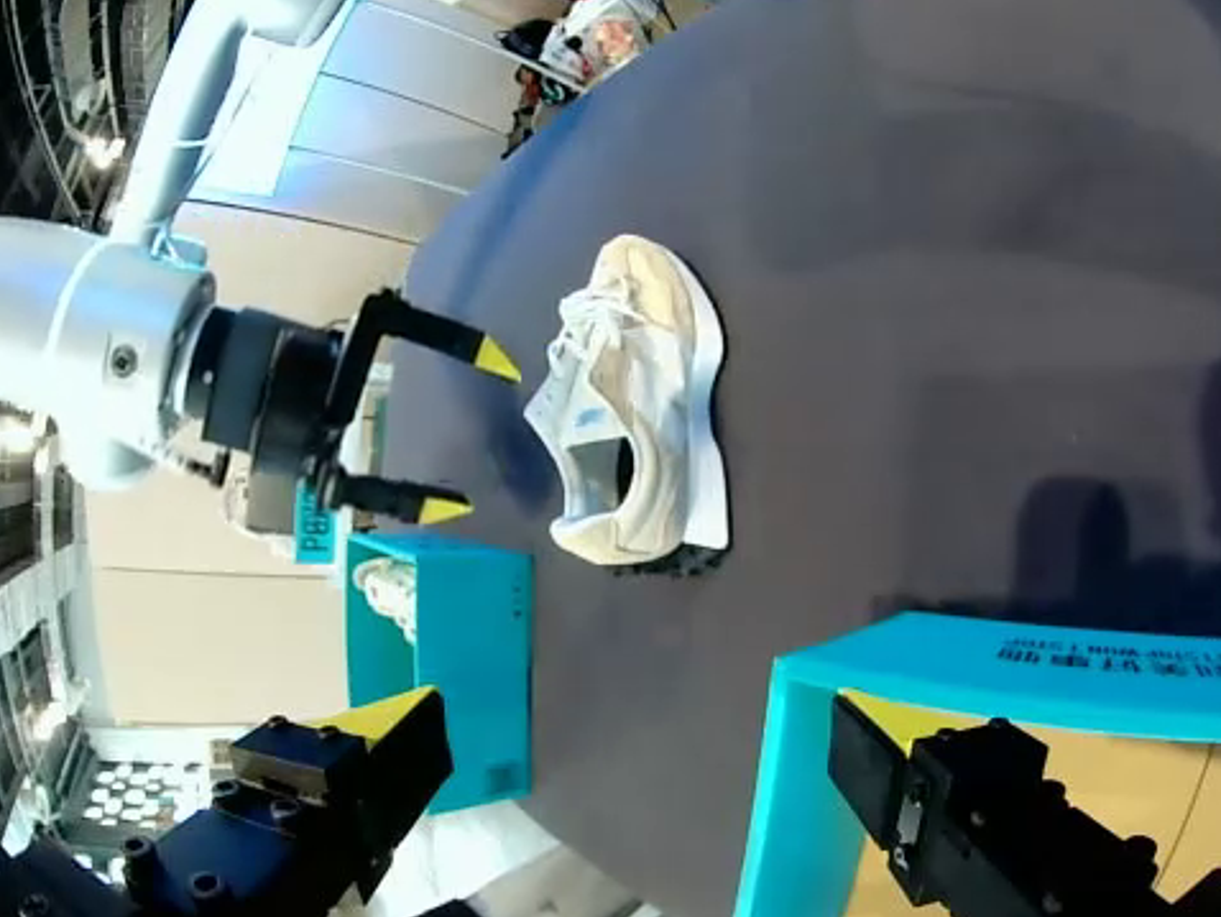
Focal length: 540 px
the shoe at (619, 412) span across - 13.7 centimeters
the shoebox at (471, 655) depth - 54.0 centimeters
